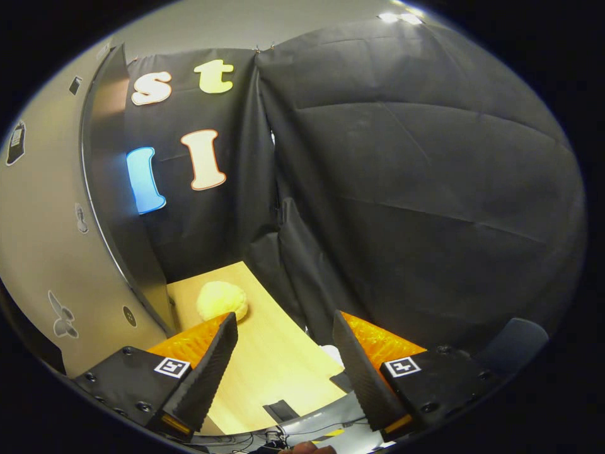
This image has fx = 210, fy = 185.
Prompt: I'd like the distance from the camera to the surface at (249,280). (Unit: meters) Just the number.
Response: 0.747

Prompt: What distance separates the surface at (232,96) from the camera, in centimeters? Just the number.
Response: 68.7

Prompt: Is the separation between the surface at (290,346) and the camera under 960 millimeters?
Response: Yes.

